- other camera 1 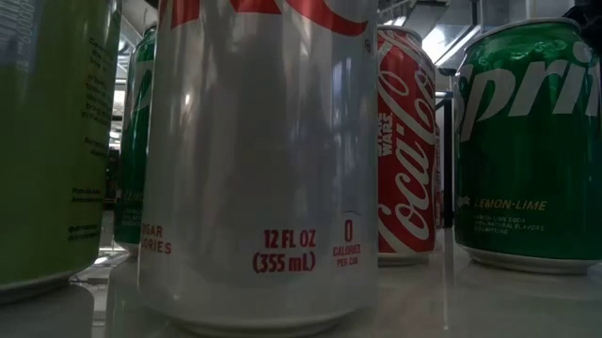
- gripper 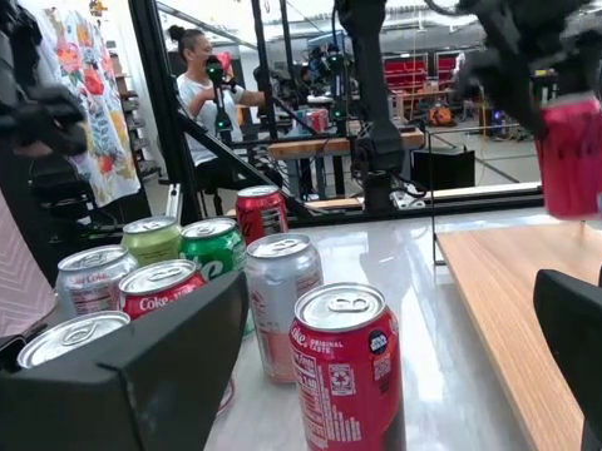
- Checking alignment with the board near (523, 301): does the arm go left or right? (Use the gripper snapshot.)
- Right
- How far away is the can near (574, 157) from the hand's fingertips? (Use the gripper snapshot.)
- 37.1cm
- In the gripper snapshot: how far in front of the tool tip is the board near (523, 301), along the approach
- 22.5cm
